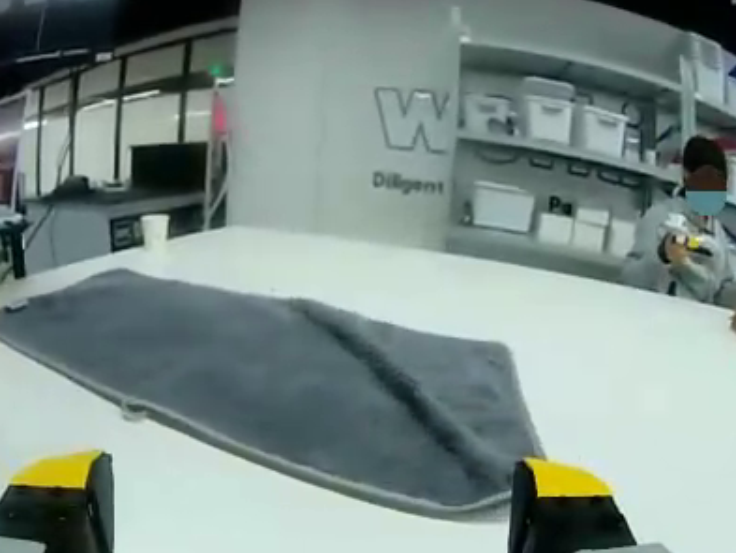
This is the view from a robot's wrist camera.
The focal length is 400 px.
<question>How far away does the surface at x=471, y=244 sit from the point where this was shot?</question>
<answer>roughly 263 centimeters</answer>
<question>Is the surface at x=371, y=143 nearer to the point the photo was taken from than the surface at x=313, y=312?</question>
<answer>no</answer>
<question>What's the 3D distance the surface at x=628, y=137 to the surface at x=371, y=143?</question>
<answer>roughly 189 centimeters</answer>
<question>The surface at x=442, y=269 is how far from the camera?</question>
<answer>roughly 100 centimeters</answer>
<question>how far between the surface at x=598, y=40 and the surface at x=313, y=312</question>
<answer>roughly 305 centimeters</answer>
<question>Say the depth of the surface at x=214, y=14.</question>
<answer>roughly 302 centimeters</answer>
